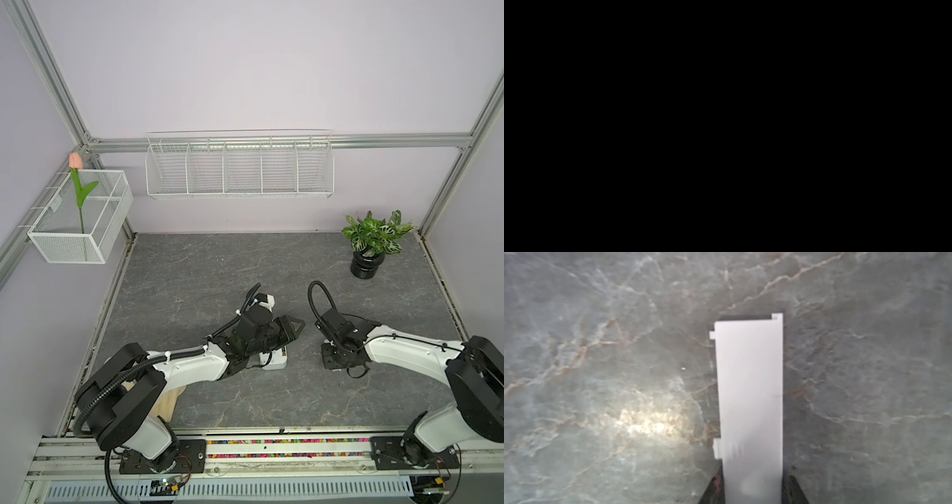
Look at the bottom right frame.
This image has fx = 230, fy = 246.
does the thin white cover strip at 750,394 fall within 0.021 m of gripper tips no
